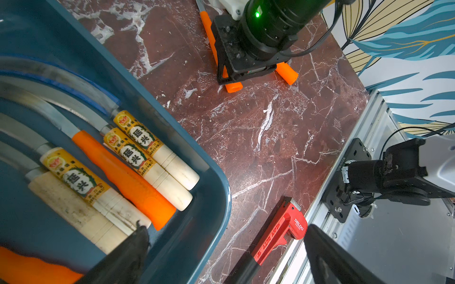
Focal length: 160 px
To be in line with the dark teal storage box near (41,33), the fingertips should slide 220 millimeters left.
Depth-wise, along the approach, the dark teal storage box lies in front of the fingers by 161 millimeters.
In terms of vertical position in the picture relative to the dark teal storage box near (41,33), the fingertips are further down.
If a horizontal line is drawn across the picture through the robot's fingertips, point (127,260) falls below it.
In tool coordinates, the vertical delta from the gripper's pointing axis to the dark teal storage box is 111 millimeters up.
